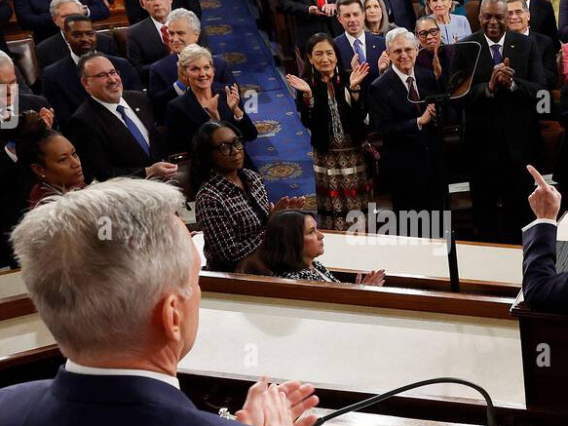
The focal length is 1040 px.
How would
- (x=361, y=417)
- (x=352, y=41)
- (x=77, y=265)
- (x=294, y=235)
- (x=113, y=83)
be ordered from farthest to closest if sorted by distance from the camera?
(x=352, y=41) → (x=113, y=83) → (x=294, y=235) → (x=361, y=417) → (x=77, y=265)

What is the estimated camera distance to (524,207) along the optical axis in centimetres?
529

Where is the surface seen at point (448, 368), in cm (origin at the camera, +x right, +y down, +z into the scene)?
(45, 43, 283)

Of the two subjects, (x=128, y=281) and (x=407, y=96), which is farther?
(x=407, y=96)

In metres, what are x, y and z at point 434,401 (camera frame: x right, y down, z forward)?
(0.39, 0.49, 2.64)

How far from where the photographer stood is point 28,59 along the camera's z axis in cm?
614

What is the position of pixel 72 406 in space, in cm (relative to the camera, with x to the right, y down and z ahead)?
(-26, 24, 131)

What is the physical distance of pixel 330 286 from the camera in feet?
10.7

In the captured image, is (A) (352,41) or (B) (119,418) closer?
(B) (119,418)

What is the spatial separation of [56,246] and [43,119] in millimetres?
3372

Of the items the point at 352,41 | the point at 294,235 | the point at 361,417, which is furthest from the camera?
the point at 352,41

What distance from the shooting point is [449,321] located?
3.09 metres

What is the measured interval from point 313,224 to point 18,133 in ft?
5.37

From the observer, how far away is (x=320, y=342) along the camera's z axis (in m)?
3.04

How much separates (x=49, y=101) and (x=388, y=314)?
9.12 feet

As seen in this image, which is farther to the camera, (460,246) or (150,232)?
(460,246)

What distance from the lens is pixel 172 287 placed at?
1318mm

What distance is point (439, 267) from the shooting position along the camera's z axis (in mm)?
3711

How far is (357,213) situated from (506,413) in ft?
8.53

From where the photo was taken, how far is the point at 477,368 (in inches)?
112

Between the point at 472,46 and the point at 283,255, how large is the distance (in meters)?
0.90

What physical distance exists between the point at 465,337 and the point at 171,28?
123 inches

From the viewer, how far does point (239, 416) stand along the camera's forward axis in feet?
5.52
